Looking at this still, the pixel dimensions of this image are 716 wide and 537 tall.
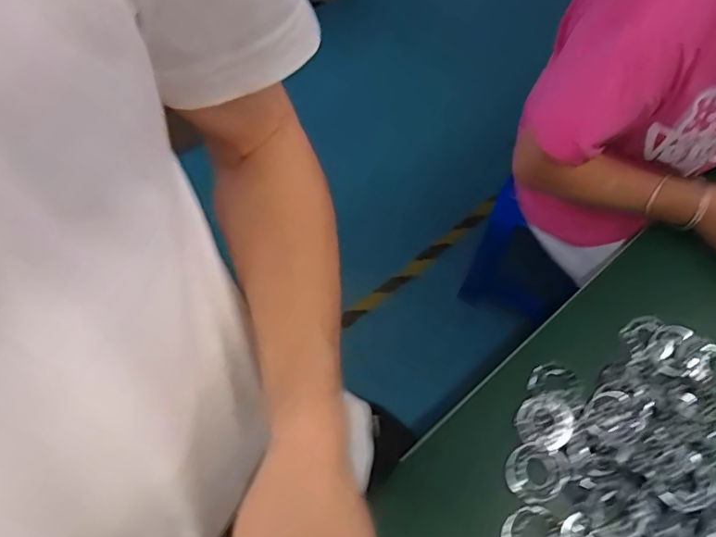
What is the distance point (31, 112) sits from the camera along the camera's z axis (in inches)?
7.44

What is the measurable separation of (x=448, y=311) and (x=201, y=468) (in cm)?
123.8

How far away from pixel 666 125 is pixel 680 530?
0.495 m

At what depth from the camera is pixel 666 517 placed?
19.15 inches

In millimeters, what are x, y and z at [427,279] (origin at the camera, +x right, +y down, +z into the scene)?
(207, 32, 1536)

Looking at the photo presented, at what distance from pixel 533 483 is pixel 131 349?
451mm

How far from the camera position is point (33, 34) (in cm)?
18.4

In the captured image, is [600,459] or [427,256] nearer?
[600,459]

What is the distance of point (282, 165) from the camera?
366 millimetres

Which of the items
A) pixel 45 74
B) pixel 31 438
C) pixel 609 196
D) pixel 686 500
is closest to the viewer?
pixel 45 74

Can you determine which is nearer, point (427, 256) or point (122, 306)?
point (122, 306)

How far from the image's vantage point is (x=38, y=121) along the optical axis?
0.628 feet

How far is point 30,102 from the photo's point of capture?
18.8cm

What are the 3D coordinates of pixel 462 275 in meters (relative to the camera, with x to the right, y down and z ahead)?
(0.303, 0.020, 1.497)

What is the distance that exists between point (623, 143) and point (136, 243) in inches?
27.61

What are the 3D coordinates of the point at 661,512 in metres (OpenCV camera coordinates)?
(0.305, 0.245, 0.491)

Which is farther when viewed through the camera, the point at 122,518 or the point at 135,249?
the point at 122,518

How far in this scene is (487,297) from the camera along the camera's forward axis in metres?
1.456

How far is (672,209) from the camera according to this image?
0.648 m

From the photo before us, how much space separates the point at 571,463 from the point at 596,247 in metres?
0.443

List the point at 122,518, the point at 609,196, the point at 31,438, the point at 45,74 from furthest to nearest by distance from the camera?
the point at 609,196
the point at 122,518
the point at 31,438
the point at 45,74

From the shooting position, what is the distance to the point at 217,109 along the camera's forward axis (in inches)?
12.75

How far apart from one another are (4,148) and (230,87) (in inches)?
4.86
